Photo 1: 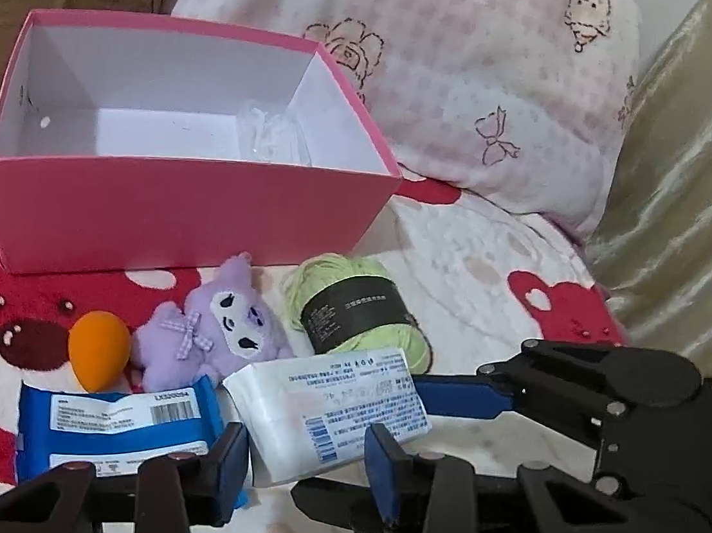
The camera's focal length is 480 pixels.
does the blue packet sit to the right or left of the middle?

left

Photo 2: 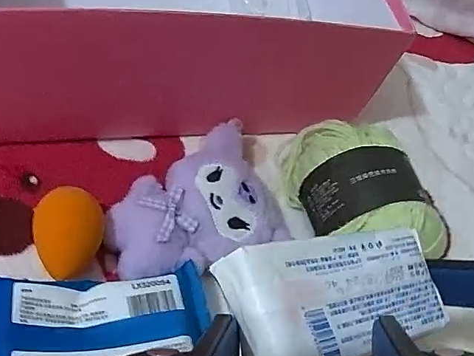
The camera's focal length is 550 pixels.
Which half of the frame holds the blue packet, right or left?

left

